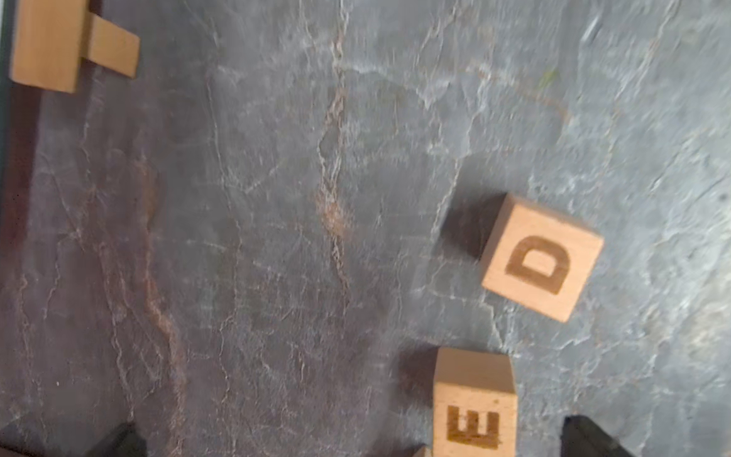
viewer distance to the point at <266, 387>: 21.6 cm.
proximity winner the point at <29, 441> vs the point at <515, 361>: The point at <515, 361>.
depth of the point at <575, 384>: 17.9 cm.
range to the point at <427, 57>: 16.7 cm.
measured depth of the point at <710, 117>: 14.9 cm.
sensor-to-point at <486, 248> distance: 16.9 cm.
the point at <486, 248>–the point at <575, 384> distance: 6.5 cm.
